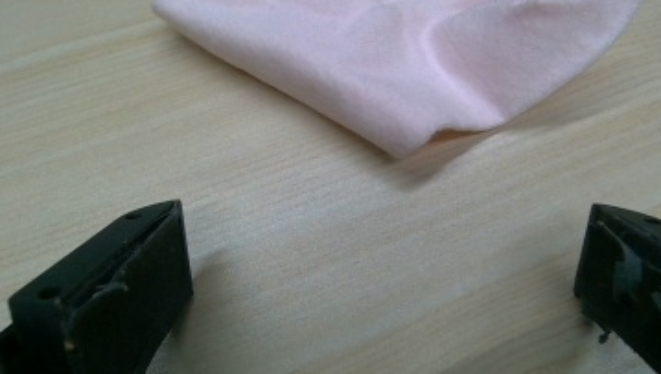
From the lens, the point at (34, 137) is about 4.8 inches away.
The actual distance between the point at (575, 277) and the point at (339, 56) is close to 3.4 inches.
When the point at (387, 369) and the point at (339, 56) are compared by distance to the camera, the closer is the point at (387, 369).
